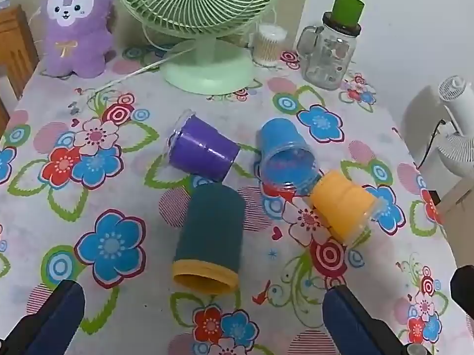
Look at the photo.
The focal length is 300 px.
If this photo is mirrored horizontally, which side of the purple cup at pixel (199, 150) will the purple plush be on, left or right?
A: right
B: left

A

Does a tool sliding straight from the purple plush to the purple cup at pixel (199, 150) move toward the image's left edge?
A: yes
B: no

B

